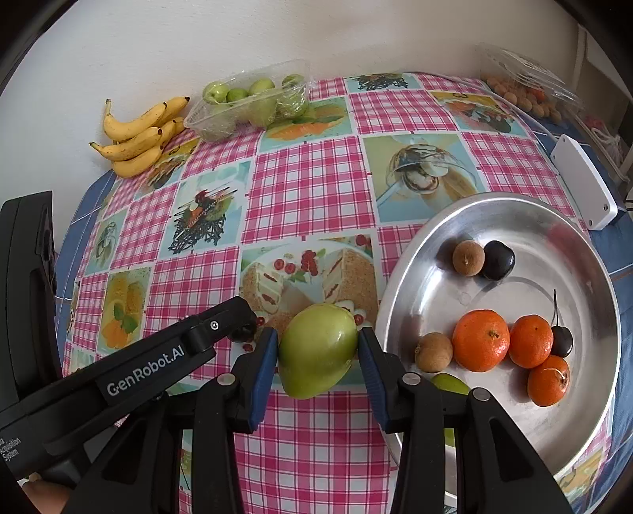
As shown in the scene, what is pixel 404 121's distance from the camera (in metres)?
0.24

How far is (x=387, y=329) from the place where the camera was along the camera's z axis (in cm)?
13.2

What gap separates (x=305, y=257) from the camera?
199mm

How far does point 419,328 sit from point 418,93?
32.8cm

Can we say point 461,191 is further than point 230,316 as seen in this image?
Yes

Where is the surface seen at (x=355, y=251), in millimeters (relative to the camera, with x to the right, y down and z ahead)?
(32, -16, 190)

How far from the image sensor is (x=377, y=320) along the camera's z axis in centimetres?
13.5

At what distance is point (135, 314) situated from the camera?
225mm

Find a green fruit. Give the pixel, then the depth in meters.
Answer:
(317, 349), 0.107 meters

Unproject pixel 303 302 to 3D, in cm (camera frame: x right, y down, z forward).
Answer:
(-0.9, 2.3, 18.5)

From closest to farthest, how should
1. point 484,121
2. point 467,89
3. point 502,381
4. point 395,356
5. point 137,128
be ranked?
point 395,356
point 502,381
point 484,121
point 467,89
point 137,128

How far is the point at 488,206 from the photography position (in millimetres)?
146

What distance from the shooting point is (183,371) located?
0.238ft

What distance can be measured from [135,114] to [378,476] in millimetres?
689

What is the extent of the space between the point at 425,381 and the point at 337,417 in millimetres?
99

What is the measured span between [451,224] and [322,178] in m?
0.13

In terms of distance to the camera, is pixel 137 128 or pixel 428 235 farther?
pixel 137 128

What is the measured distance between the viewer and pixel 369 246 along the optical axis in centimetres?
18.9
